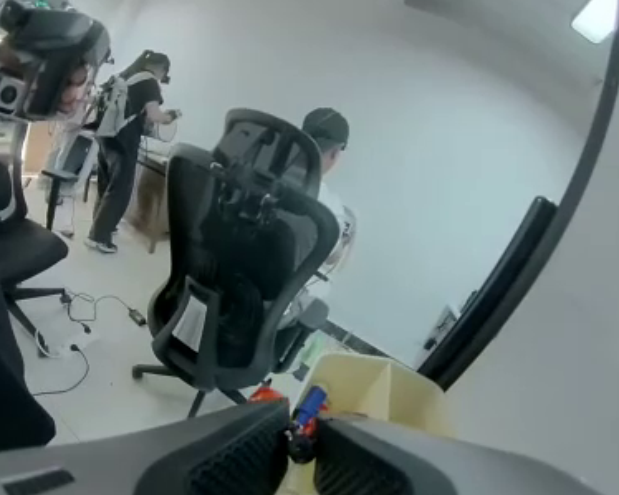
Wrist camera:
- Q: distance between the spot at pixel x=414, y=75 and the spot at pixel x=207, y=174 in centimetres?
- approximately 186 centimetres
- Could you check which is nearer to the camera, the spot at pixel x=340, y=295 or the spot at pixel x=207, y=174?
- the spot at pixel x=207, y=174
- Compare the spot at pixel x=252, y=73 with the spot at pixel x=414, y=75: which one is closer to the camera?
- the spot at pixel x=414, y=75
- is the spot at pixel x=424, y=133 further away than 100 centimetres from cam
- yes
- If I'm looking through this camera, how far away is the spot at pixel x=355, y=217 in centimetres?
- approximately 185 centimetres
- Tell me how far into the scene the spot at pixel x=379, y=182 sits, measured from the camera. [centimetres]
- approximately 182 centimetres
